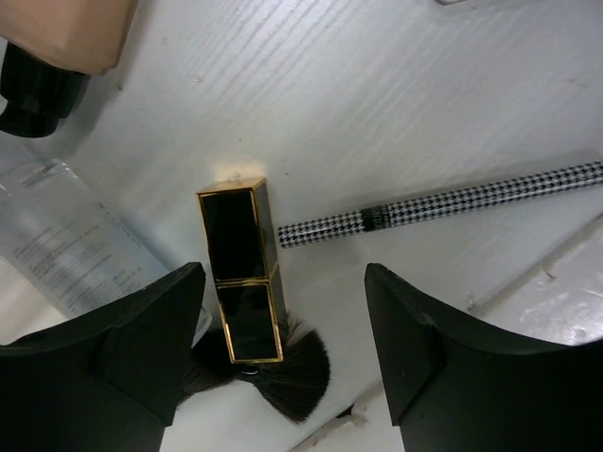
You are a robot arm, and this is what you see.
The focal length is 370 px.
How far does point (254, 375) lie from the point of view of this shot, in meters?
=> Approximately 0.175 m.
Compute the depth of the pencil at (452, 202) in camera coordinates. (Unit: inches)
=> Approximately 5.7 in.
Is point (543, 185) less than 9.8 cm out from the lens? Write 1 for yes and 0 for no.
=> 0
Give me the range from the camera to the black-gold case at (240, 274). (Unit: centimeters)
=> Approximately 14.5 cm.
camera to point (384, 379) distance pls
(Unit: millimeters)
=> Approximately 126 mm.
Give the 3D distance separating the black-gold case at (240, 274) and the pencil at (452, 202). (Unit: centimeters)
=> Approximately 8.8 cm.
